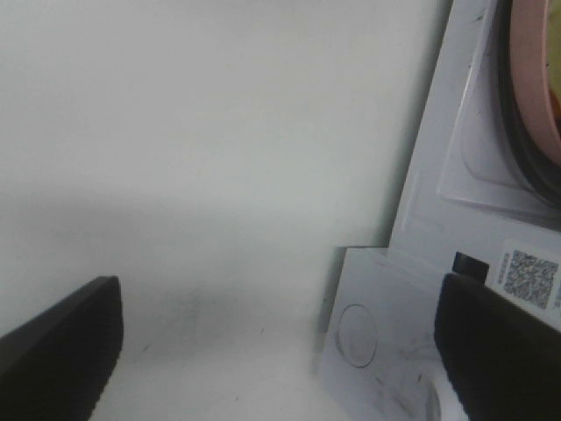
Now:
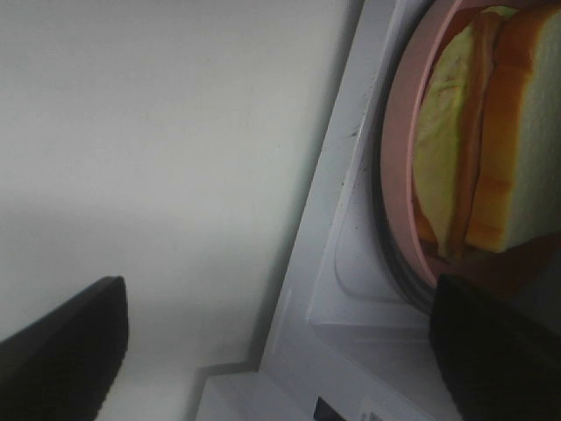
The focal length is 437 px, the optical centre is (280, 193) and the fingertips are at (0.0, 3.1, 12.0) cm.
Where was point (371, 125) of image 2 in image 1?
[497, 7]
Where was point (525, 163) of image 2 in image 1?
out of view
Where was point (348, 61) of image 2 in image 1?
out of view
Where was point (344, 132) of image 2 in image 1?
[470, 17]
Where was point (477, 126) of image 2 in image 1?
out of view
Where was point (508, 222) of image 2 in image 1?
out of view
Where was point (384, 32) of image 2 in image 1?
out of view
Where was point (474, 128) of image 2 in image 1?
out of view
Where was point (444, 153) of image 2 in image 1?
out of view
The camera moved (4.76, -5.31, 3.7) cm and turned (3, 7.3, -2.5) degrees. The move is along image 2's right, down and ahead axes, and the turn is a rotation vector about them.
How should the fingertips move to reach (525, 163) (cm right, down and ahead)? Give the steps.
Same point in image 1: out of view, so can't triangulate
Estimated depth ≈ 25.6 cm
Right of the camera ≈ 14.2 cm
Down from the camera ≈ -1.7 cm
From the fingertips = (right, down, depth) − fingertips = (14.2, -1.7, 25.6) − (0.0, 3.1, 12.0) = (14.2, -4.8, 13.6) cm
Between the fingers? no
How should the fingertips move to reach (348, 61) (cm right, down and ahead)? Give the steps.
Same point in image 1: out of view, so can't triangulate
Estimated depth ≈ 27.2 cm
Right of the camera = (x − centre x) × depth ÷ focal length = (348 − 280) × 27.2 ÷ 437 = 4.2 cm
Down from the camera = (y − centre y) × depth ÷ focal length = (61 − 193) × 27.2 ÷ 437 = -8.2 cm
From the fingertips = (right, down, depth) − fingertips = (4.2, -8.2, 27.2) − (0.0, 3.1, 12.0) = (4.2, -11.3, 15.2) cm
Between the fingers? no
